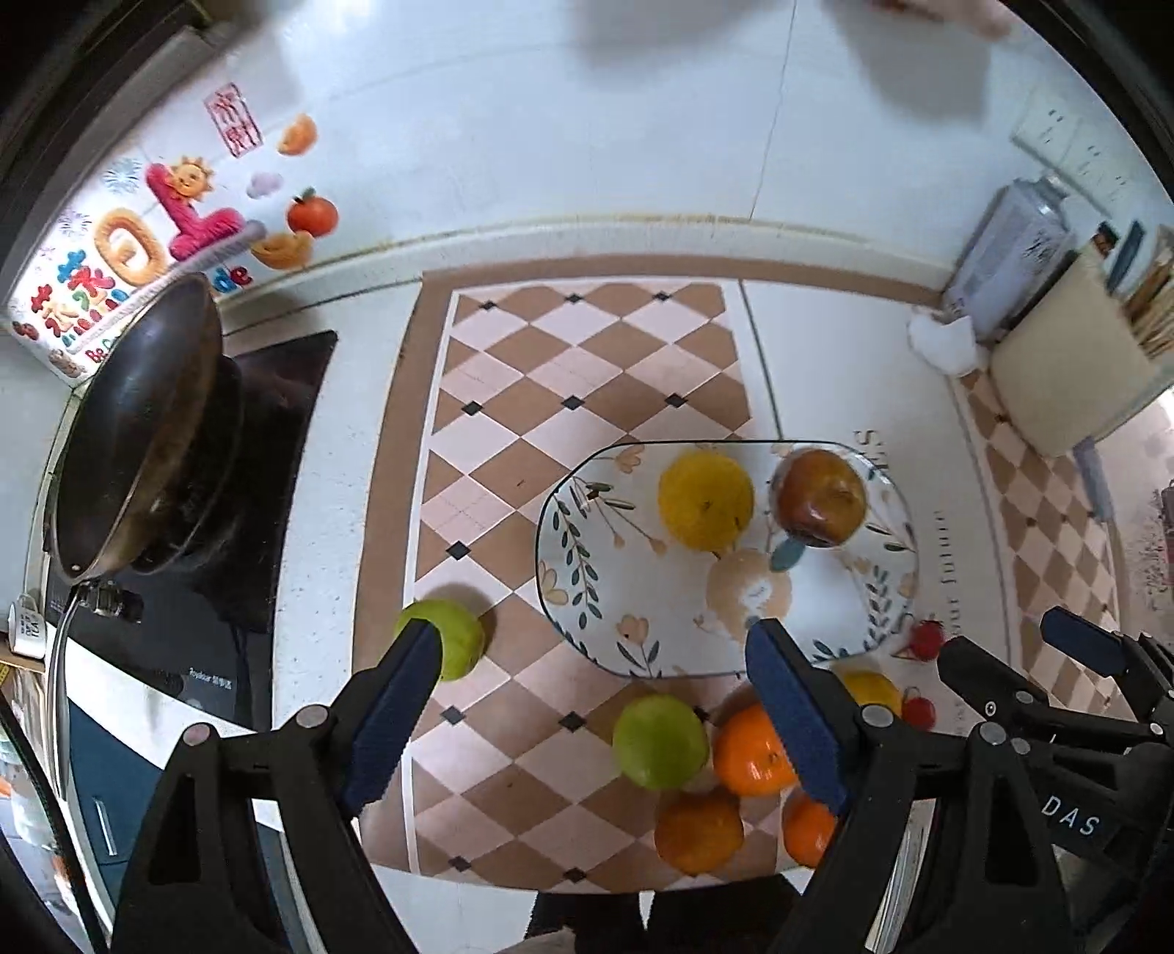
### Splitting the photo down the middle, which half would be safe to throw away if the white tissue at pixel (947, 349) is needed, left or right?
left

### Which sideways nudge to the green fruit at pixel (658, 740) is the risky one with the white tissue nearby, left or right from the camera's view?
right

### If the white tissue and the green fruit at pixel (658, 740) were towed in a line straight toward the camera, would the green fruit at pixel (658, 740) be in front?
yes

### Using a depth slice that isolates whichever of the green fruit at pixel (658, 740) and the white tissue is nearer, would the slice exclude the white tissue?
yes

